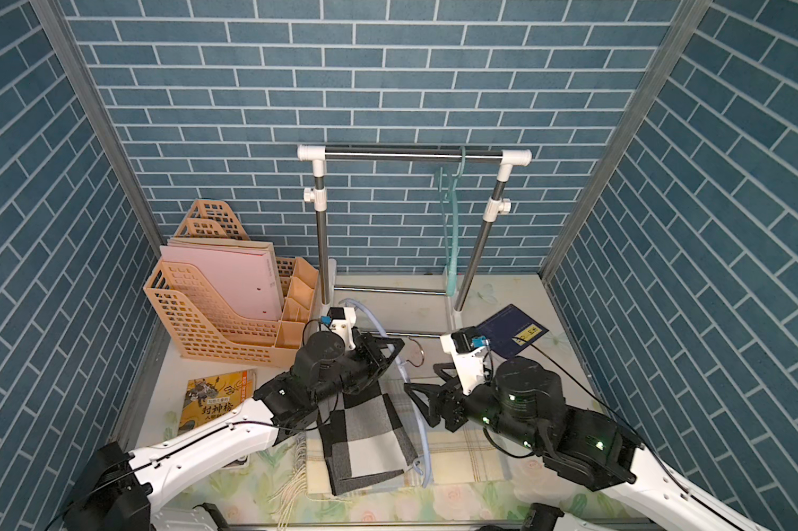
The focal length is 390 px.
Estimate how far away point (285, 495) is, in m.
0.818
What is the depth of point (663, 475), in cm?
44.0
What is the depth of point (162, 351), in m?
1.073
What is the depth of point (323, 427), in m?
0.881
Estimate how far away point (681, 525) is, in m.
0.431
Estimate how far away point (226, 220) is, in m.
1.065
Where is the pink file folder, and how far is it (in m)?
(246, 283), 0.923 m
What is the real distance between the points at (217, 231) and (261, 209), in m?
0.151
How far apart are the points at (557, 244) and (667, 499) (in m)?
0.900
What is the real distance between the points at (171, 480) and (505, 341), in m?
0.899
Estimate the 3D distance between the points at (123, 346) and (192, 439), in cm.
64.9
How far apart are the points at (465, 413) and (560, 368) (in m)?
0.171
